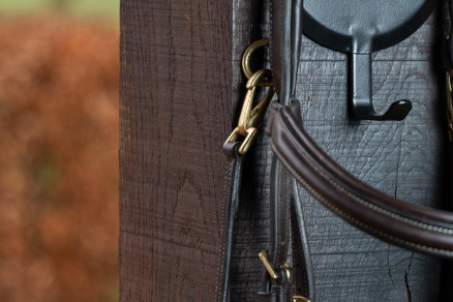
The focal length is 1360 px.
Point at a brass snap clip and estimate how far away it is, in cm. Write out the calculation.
Pixel: (248, 106)
Endpoints: (243, 154), (263, 39)
Apparent size = sqrt((263 - 243)^2 + (154 - 39)^2) = 117 px
Physical size: about 6.1 cm
Distance = focal length * physical size / apparent size = 1360 * 6.1 / 117 = 70.9 cm
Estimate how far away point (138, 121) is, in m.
0.793
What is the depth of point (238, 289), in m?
0.732
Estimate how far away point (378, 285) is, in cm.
77.1
